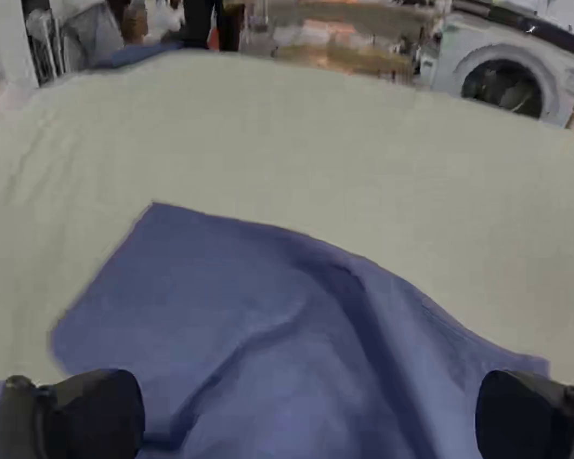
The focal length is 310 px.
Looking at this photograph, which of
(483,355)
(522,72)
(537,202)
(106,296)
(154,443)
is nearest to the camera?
(154,443)

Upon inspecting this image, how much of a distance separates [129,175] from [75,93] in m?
0.492

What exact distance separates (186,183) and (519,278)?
34.9cm

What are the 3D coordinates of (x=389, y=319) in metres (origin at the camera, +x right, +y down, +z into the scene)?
(0.067, 0.059, 0.189)

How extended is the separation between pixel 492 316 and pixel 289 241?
0.178 meters

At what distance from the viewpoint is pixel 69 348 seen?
0.180 m

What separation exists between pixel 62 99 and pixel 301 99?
568 millimetres

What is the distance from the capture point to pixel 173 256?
246mm

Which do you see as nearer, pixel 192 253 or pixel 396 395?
pixel 396 395

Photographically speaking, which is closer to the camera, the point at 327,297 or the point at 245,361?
the point at 245,361

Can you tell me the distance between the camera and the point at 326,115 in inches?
18.38

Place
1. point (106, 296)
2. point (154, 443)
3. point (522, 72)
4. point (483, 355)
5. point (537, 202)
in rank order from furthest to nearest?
point (522, 72)
point (537, 202)
point (106, 296)
point (483, 355)
point (154, 443)

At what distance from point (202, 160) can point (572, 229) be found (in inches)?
18.53

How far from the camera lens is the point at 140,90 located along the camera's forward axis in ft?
1.862

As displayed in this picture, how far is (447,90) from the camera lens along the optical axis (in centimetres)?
103.4

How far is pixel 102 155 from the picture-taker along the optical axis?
373 mm

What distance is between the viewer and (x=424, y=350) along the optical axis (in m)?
0.173

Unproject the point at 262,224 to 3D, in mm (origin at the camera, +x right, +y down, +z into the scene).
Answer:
(-21, -5, 272)

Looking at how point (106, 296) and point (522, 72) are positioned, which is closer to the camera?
point (106, 296)

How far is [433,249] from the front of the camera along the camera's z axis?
25.6cm

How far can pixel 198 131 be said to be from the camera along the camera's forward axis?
1.364 feet

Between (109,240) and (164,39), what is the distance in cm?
367.0

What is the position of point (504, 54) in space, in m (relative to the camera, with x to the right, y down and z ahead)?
(0.792, -0.648, 0.823)
